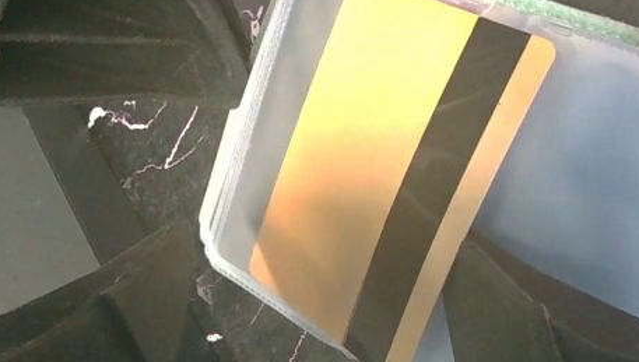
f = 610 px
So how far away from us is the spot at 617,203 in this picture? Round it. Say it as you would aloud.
Thirteen centimetres

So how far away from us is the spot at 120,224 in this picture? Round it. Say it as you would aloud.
Twenty-two centimetres

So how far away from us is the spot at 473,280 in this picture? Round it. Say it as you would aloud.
Twelve centimetres

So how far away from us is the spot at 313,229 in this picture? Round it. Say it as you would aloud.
Fifteen centimetres

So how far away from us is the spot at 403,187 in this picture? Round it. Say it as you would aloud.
Fourteen centimetres

